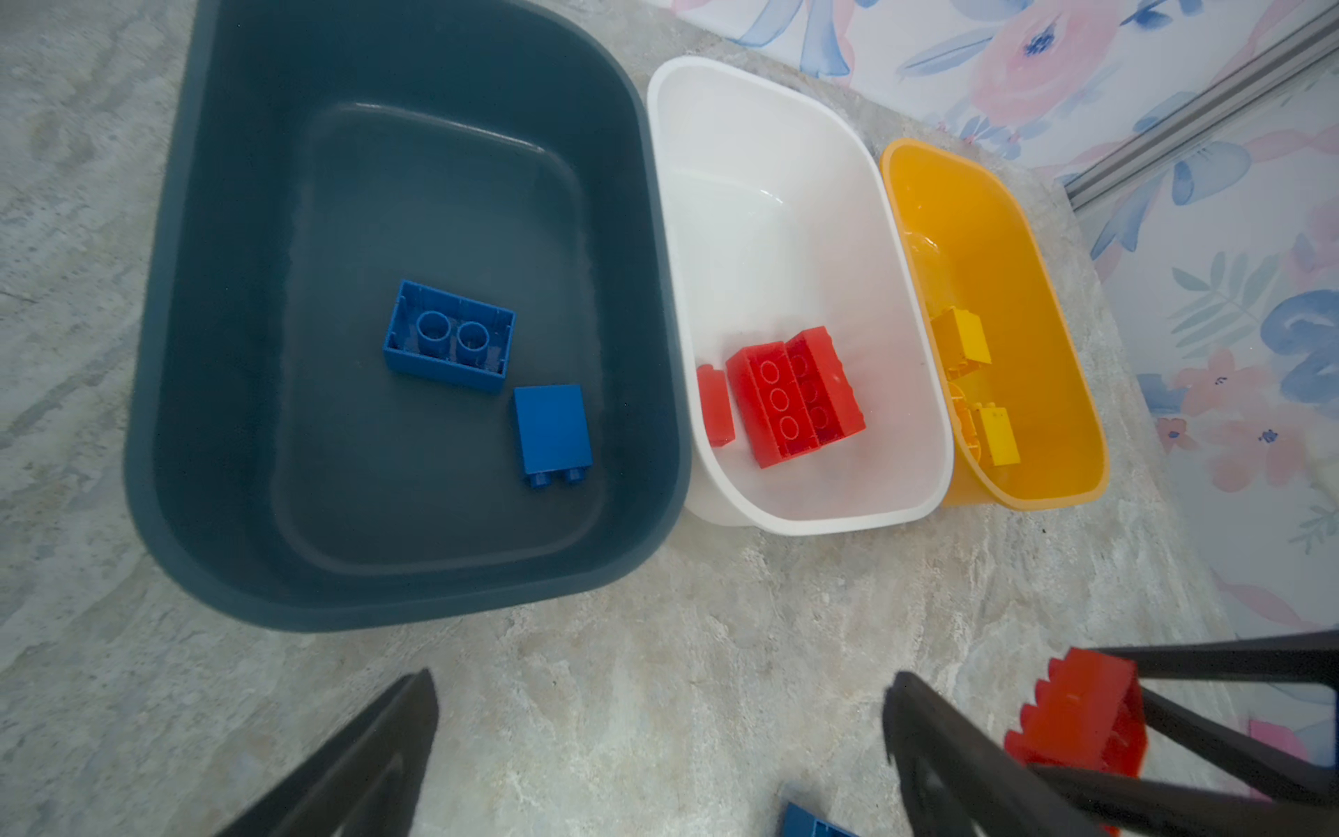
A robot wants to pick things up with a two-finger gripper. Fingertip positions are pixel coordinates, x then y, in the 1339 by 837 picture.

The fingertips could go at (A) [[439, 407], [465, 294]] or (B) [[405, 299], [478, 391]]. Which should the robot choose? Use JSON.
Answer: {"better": "A", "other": "finger_hits_object"}

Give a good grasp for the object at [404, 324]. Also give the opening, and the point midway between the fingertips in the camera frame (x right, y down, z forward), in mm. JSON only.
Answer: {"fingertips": [[335, 352], [550, 352]], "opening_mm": 90, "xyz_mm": [-95, -33, 216]}

